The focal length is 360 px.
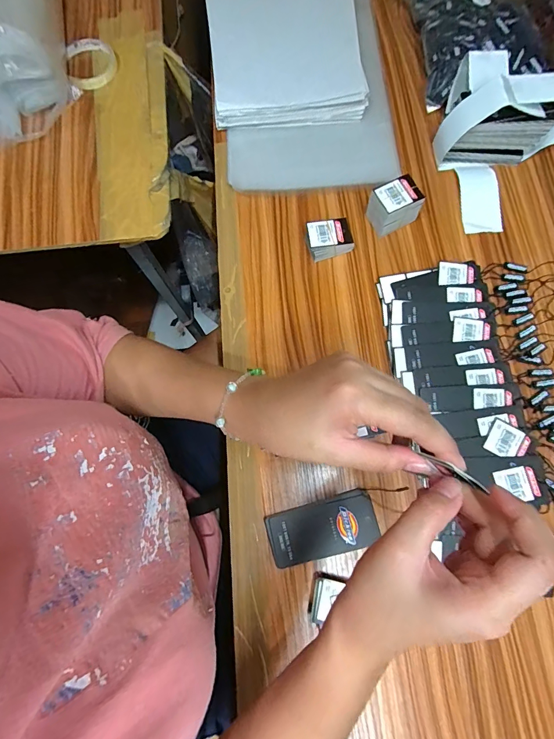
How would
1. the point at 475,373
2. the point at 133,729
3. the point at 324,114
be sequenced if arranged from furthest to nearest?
the point at 324,114
the point at 475,373
the point at 133,729

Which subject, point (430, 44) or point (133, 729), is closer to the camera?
point (133, 729)

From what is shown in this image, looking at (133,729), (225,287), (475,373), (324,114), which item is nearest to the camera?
(133,729)

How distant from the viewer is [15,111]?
520 millimetres

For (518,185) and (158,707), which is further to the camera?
(518,185)

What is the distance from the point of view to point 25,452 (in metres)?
0.205

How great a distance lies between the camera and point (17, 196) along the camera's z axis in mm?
497

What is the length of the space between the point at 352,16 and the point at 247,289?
0.461 meters

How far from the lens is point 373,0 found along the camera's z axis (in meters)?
0.577

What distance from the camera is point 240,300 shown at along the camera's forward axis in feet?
1.480

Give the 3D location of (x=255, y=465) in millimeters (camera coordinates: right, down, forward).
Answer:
(-24, 106, 401)

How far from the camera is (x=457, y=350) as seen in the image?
41.5 centimetres

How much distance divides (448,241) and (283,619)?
48.2 cm

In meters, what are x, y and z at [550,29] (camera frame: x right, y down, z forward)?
(0.375, -0.466, 0.496)

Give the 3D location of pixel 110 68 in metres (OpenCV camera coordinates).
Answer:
(-0.249, -0.451, 0.541)

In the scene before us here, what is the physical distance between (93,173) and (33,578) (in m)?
0.514

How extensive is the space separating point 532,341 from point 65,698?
0.513 m

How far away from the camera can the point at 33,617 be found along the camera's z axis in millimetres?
169

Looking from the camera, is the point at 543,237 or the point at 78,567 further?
the point at 543,237

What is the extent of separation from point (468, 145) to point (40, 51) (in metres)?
0.567

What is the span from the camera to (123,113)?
1.736 ft

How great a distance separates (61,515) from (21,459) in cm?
3.9

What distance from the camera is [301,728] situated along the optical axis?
0.694 ft
